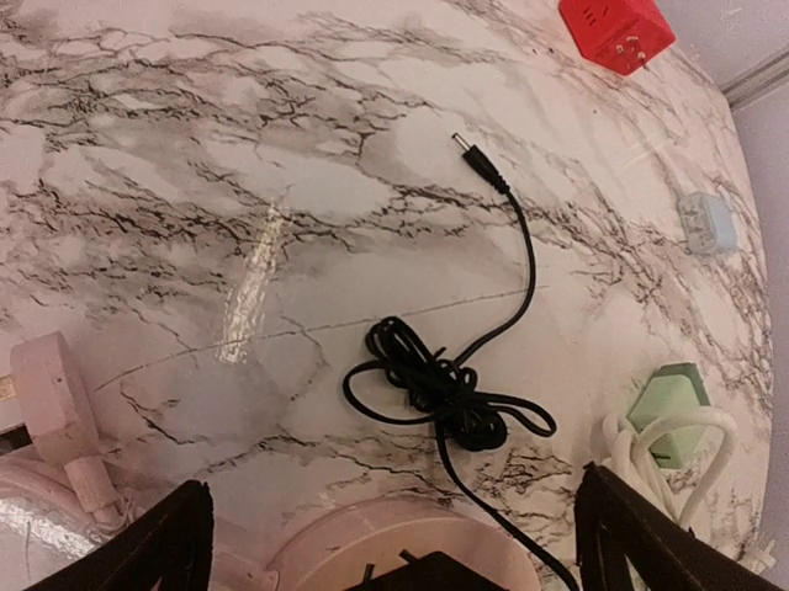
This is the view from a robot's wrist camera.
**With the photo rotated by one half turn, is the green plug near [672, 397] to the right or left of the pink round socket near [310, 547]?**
left

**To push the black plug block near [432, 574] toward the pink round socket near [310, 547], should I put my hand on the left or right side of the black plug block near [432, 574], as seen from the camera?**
right

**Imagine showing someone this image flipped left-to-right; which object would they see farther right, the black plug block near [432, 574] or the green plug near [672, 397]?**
the black plug block

